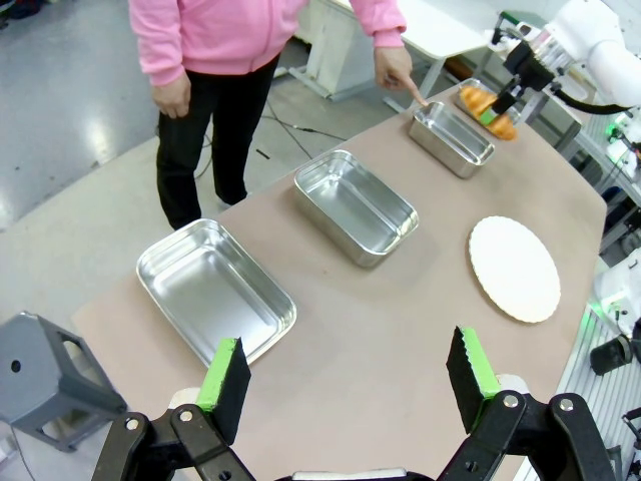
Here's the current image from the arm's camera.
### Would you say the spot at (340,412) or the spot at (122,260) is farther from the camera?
The spot at (122,260) is deeper.

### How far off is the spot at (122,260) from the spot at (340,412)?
They're about 131cm apart.

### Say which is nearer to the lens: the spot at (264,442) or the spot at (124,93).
The spot at (264,442), I think.

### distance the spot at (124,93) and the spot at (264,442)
They're about 224cm apart.

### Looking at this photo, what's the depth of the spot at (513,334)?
About 54cm from the camera.

